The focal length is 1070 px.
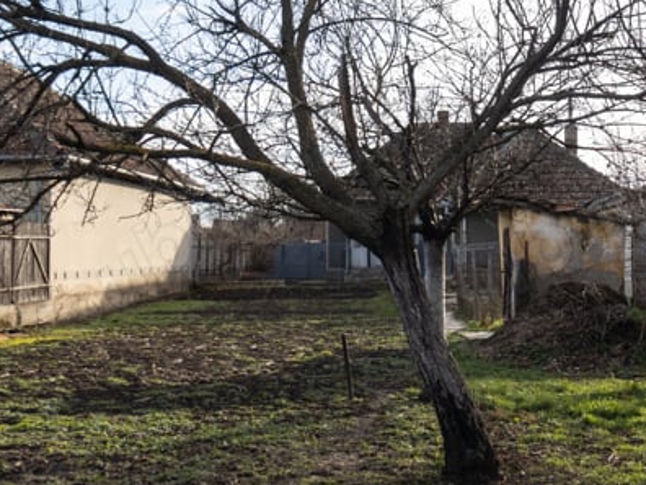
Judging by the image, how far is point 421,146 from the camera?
37.4ft

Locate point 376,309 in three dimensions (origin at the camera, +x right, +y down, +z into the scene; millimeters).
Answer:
(1414, 1727, 28048)

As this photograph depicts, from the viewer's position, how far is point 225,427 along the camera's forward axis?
10767 mm

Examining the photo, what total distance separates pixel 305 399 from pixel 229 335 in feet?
27.3

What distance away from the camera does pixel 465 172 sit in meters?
13.5

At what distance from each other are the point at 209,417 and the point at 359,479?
3.26m

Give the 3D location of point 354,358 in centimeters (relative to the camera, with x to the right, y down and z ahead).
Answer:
(51, 177, 1667)

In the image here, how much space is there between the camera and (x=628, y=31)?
760cm

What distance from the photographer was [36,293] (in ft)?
76.4

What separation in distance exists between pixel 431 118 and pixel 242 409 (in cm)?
455

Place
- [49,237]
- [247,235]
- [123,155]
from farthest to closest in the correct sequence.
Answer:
[247,235], [49,237], [123,155]

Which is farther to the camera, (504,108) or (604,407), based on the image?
(604,407)

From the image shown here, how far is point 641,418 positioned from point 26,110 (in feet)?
22.4

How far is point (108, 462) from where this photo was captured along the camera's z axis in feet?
30.1

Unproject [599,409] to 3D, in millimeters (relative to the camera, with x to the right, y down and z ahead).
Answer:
(2950, 1769, 11311)

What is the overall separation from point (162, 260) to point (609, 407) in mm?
22968

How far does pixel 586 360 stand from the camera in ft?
51.3

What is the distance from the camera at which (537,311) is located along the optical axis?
18589 mm

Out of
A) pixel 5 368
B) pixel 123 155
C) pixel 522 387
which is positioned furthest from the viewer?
pixel 5 368

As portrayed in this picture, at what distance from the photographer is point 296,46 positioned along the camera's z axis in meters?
7.95

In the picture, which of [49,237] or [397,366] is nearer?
[397,366]

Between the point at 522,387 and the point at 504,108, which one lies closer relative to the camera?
the point at 504,108

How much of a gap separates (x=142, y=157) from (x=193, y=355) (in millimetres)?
10166
